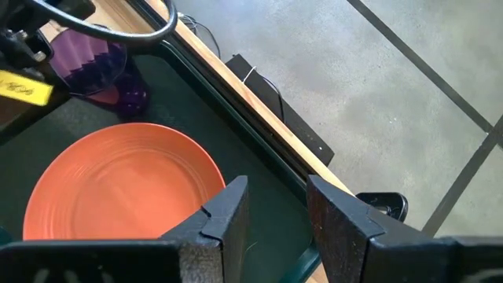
- gripper approach distance the tray @ (x=189, y=107): 30.2 cm
- the orange-red plate @ (x=134, y=178) depth estimate: 36.5 cm
- L/R offset from the fingertips to the orange-red plate @ (x=134, y=178): 18.7 cm left
- the tray @ (x=189, y=107) offset left or right of the jaws: 11.7 cm left
